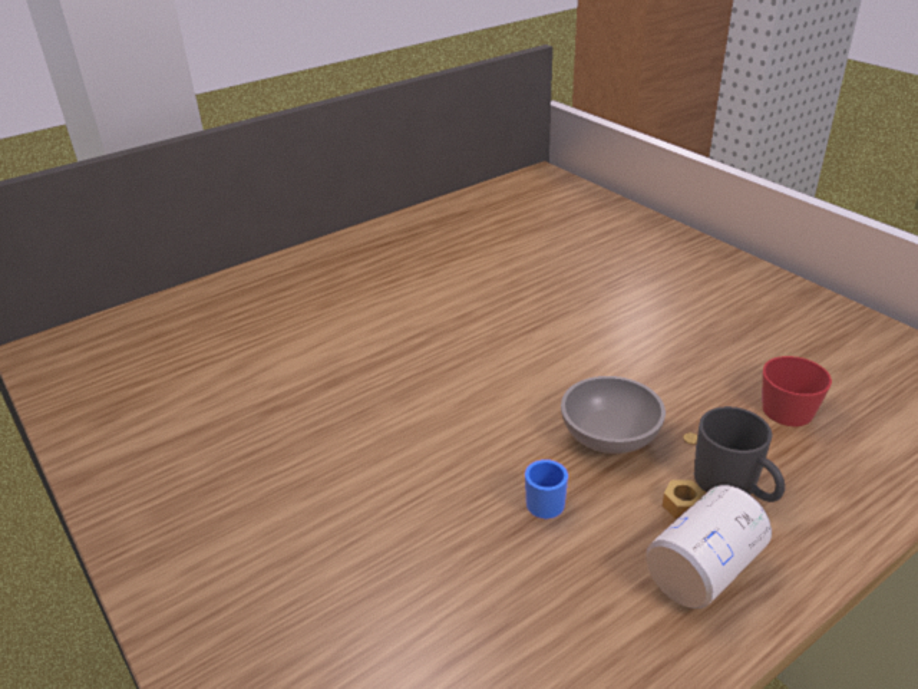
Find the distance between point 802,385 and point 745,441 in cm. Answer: approximately 15.7 centimetres
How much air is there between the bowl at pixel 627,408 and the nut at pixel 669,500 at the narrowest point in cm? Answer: approximately 5.3 centimetres
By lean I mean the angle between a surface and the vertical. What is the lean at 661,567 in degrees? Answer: approximately 0 deg
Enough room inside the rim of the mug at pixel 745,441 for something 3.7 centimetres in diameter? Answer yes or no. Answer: yes
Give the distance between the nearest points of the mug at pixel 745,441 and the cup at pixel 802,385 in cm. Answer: approximately 8.1 centimetres
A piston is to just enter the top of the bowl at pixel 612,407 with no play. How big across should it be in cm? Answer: approximately 11.2 centimetres
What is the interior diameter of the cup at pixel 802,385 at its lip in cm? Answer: approximately 7.3 centimetres
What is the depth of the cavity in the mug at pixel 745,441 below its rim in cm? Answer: approximately 7.1 centimetres
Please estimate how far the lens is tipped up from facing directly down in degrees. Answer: approximately 55 deg
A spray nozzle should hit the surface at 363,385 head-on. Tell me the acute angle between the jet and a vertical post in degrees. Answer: approximately 0 deg
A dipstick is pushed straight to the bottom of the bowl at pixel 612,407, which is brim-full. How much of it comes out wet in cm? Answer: approximately 3.5 centimetres
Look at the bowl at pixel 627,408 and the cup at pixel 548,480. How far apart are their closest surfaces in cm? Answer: approximately 5.9 centimetres
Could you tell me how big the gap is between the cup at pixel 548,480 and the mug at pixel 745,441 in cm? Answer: approximately 14.9 centimetres
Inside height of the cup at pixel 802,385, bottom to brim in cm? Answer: approximately 5.0 centimetres
